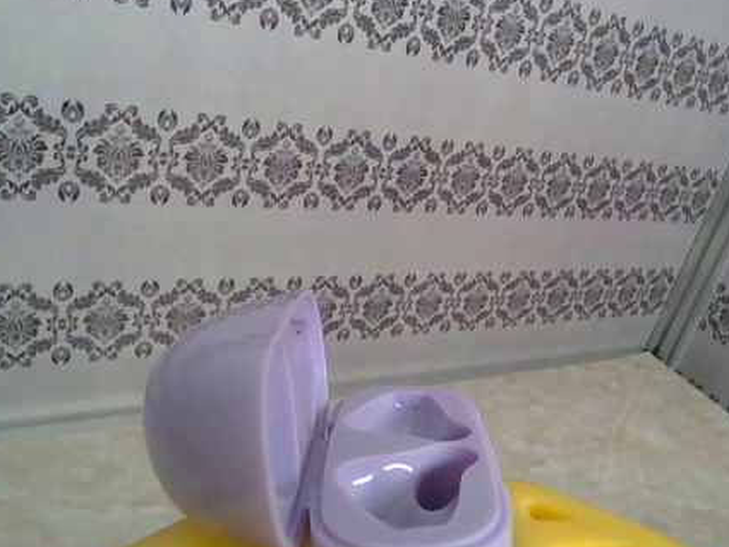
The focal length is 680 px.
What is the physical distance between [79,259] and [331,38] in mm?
241

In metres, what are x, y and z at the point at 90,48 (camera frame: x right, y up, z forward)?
(-0.171, 0.141, 0.430)

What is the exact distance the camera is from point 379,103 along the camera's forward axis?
53.8 cm

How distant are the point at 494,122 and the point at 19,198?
38.2 cm

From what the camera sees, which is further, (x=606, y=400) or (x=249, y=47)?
(x=606, y=400)

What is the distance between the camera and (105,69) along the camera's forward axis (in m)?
0.440

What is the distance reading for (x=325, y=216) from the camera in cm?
56.7

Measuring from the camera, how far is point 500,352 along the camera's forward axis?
0.757 m

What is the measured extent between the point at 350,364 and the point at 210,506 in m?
0.602

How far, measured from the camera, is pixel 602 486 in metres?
0.585

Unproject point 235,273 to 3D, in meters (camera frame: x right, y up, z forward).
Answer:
(-0.103, 0.000, 0.555)

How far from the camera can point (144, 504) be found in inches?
18.41

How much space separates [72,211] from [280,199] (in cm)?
15.0

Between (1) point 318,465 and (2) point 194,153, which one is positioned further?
(2) point 194,153

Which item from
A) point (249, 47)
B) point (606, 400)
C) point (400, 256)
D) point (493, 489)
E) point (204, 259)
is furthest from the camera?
point (606, 400)

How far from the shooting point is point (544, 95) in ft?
2.000

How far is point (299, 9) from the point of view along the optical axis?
475mm

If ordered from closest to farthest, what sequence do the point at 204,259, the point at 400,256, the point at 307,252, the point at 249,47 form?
the point at 249,47, the point at 204,259, the point at 307,252, the point at 400,256

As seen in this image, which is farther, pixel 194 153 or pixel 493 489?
pixel 194 153

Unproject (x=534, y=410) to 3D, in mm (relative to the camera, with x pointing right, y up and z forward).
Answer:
(171, -138, 670)

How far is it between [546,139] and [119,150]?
1.256 ft

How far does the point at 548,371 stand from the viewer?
2.428 feet

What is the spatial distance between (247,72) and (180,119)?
2.24 inches
